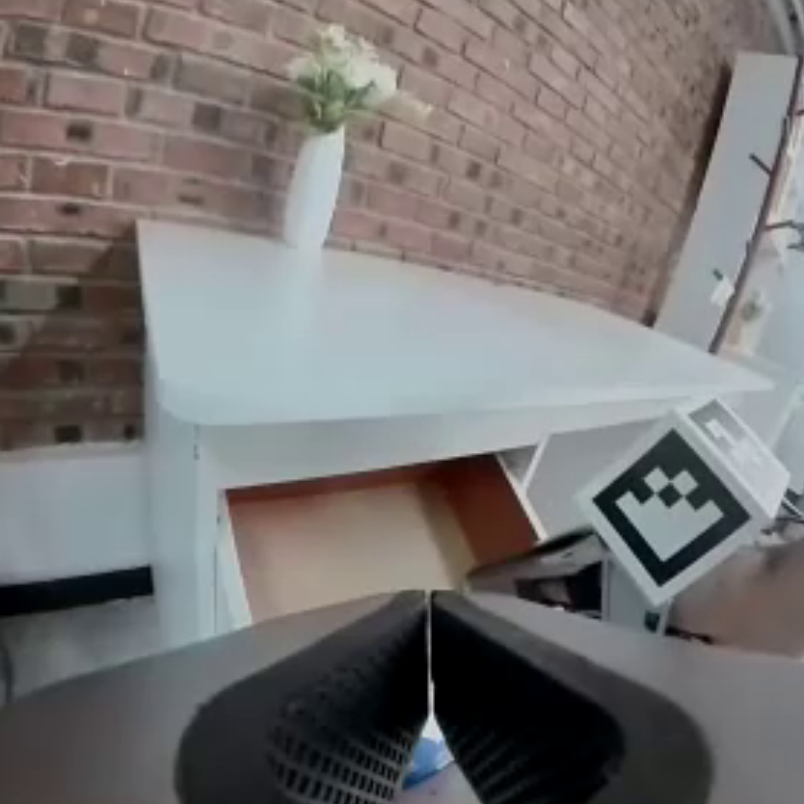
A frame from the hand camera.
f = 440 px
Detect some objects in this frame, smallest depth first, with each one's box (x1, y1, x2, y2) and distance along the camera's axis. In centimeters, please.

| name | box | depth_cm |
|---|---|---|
| white cabinet with drawer | [139, 223, 761, 645] | 26.4 |
| white flower bouquet | [286, 23, 416, 133] | 49.4 |
| white vase | [283, 130, 344, 249] | 60.1 |

